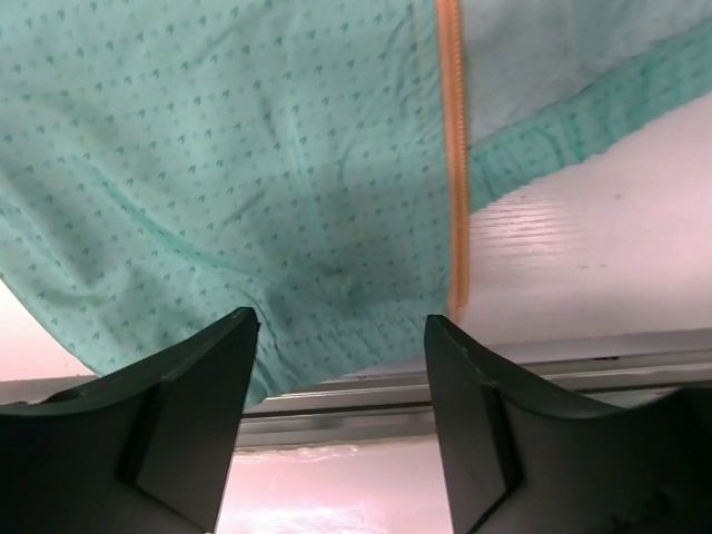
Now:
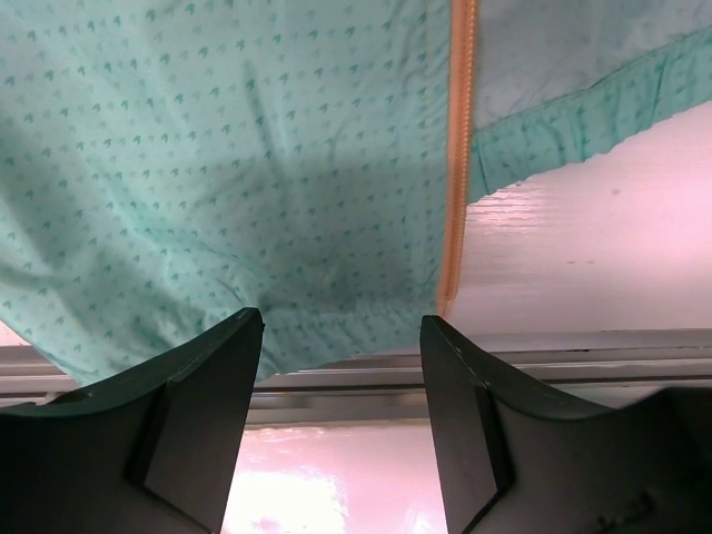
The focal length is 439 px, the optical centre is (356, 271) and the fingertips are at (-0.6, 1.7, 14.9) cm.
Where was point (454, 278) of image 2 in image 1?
[464, 284]
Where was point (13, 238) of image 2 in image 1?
[59, 265]
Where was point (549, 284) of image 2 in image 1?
[565, 290]
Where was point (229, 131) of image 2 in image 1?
[251, 159]
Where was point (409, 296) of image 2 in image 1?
[422, 303]
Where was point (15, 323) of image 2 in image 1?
[61, 338]
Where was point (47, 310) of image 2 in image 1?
[86, 327]
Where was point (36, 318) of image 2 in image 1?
[77, 334]
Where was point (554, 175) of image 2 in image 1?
[556, 181]
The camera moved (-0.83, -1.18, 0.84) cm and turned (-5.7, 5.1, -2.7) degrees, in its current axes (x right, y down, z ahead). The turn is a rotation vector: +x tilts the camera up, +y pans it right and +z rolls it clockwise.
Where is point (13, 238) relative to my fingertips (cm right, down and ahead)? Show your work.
In image 1: (59, 265)
Lens distortion: small
Without the rotation = (59, 265) rotated by (5.7, -5.1, 2.7) degrees = (-3, 203)
Disparity in y = 203 - 238 = -35 px
Pixels from centre = 203 - 271 = -68 px
Depth = (focal length · move down - pixels from centre · move ahead) / disparity = (439 · (-1.18) - (-68) · 0.84) / (-35) = (-518.02 - (-57.12)) / (-35) = -460.9 / (-35) = 13.2 cm
Right of the camera ≈ -10.5 cm
Down from the camera ≈ -1.0 cm
From the fingertips = (right, down, depth) - fingertips = (-10.5, -1.0, 13.2) - (-0.6, 1.7, 14.9) = (-9.9, -2.7, -1.7) cm
Between the fingers? no
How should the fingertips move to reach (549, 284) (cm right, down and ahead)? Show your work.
In image 1: (565, 290)
Lens distortion: small
Without the rotation = (565, 290) rotated by (5.7, -5.1, 2.7) degrees = (519, 255)
Disparity in x = 519 - 549 = -30 px
Pixels from centre = 519 - 356 = 163 px
Depth = (focal length · move right - pixels from centre · move ahead) / disparity = (439 · (-0.83) - 163 · 0.84) / (-30) = (-364.37 - 136.92) / (-30) = -501.29 / (-30) = 16.7 cm
Right of the camera = (x - centre x) · depth / focal length = (549 - 356) · 16.7 / 439 = 7.3 cm
Down from the camera = (y - centre y) · depth / focal length = (284 - 271) · 16.7 / 439 = 0.5 cm
From the fingertips = (right, down, depth) - fingertips = (7.3, 0.5, 16.7) - (-0.6, 1.7, 14.9) = (7.9, -1.2, 1.8) cm
Between the fingers? no
